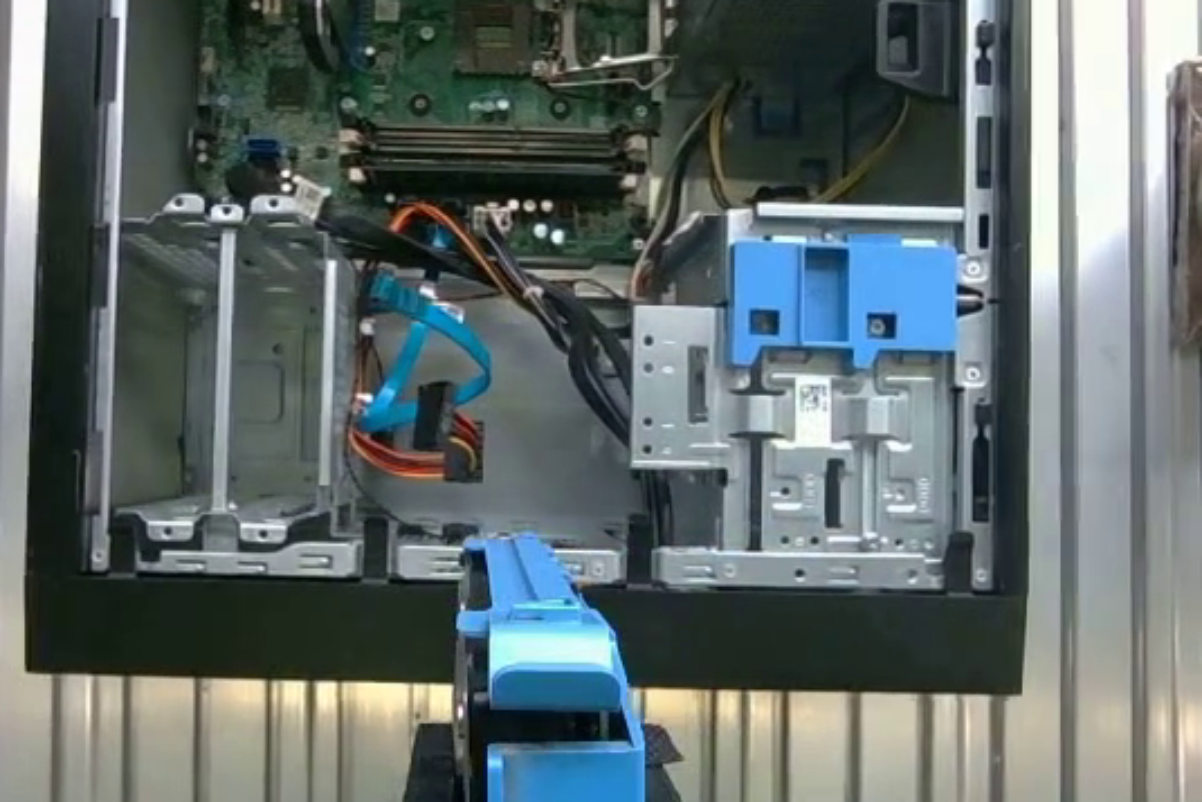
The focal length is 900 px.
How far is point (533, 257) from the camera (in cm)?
47.6
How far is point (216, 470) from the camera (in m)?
0.34
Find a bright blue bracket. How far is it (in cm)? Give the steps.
Position in the image: (866, 295)
Endpoints: (731, 301), (955, 301)
Apparent size = 955 - 731 = 224 px
Real size ~ 8.2 cm
Depth = focal length * real size / apparent size = 900 * 8.2 / 224 = 32.9 cm
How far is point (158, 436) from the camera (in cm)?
43.5
